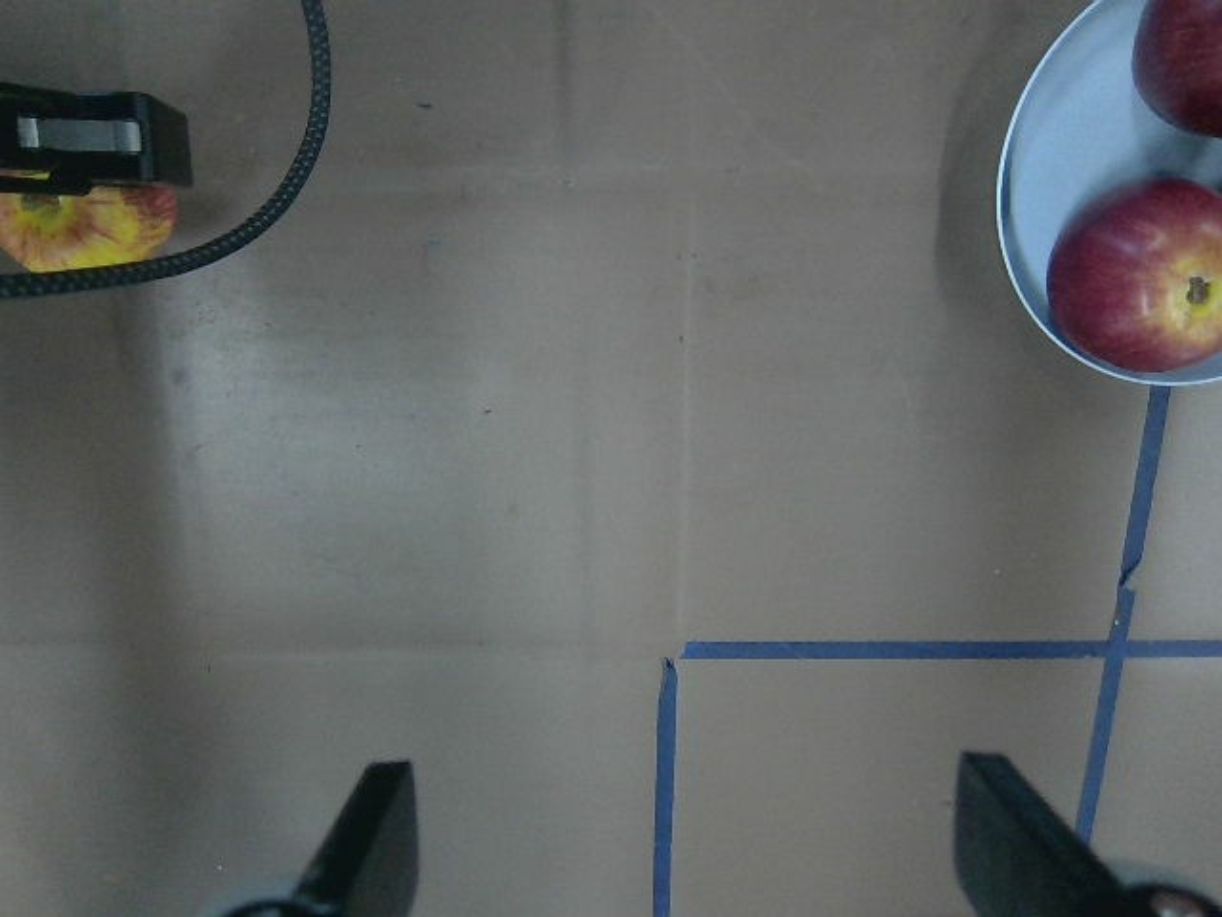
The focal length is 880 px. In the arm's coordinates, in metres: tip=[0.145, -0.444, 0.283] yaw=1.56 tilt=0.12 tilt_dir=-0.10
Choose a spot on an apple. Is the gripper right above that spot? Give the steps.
Apple: pixel (1135, 268)
Spot straight below the gripper: (647, 458)
Error right in the picture ≈ 0.191 m
Error up in the picture ≈ 0.090 m
Picture right, in the arm's axes = (cos(yaw), sin(yaw)) = (cos(1.56), sin(1.56)) = (0.011, 1.000)
Picture up, in the arm's axes = (-sin(yaw), cos(yaw)) = (-1.000, 0.011)
Move = error right · picture right + error up · picture up = 0.191 · (0.011, 1.000) + 0.090 · (-1.000, 0.011) = (-0.088, 0.192) m
New position = tip + move = (0.145, -0.444) + (-0.088, 0.192) = (0.057, -0.252) m
Distance to move = √((-0.088)² + 0.192²) = 0.211 m
Lined up (within 0.02 m)? 0.211 ≥ 0.02, so no
